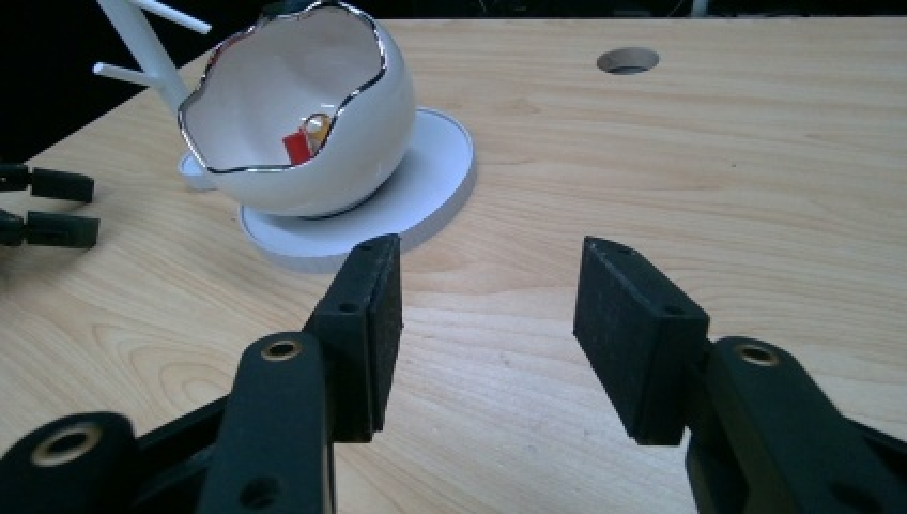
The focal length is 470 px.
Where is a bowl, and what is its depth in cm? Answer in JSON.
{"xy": [313, 67], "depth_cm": 32.0}
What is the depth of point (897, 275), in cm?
20.8
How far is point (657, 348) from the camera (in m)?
0.074
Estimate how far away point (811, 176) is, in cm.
25.9
